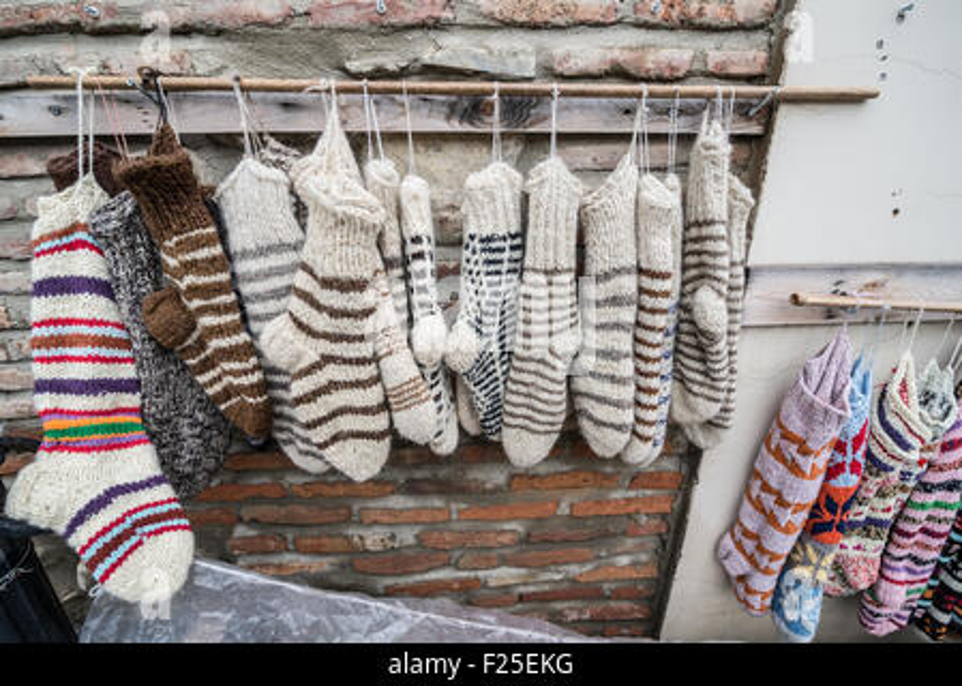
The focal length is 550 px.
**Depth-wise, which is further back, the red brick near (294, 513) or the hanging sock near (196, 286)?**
The red brick

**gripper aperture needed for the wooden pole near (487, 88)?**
Around 0.015 m

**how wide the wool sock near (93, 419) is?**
Around 0.100 m

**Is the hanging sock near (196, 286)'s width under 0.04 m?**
No

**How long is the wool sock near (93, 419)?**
Around 0.425 m

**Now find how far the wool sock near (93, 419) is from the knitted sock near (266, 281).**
Around 0.223 m

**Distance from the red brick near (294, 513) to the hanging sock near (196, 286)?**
Around 0.464 m

